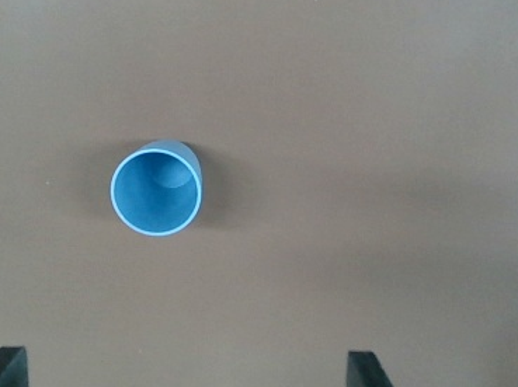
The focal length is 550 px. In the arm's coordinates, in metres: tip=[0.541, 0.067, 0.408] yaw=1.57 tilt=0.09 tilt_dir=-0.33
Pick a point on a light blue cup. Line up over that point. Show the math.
Light blue cup: at (157, 181)
Where the gripper would land: (225, 143)
Offset right in the image ~ -0.072 m
Offset up in the image ~ -0.039 m
Image right, in the arm's axes = (cos(yaw), sin(yaw)) = (cos(1.57), sin(1.57)) = (0.001, 1.000)
Image up, in the arm's axes = (-sin(yaw), cos(yaw)) = (-1.000, 0.001)
Move = offset right * image right + offset up * image up = -0.072 * (0.001, 1.000) + (-0.039) * (-1.000, 0.001) = (0.039, -0.072) m
Target = tip + move = (0.541, 0.067) + (0.039, -0.072) = (0.580, -0.005) m
Length of the move = sqrt(0.039**2 + (-0.072)**2) = 0.082 m
Lined up before moving (within 0.02 m)? 0.082 >= 0.02, so no
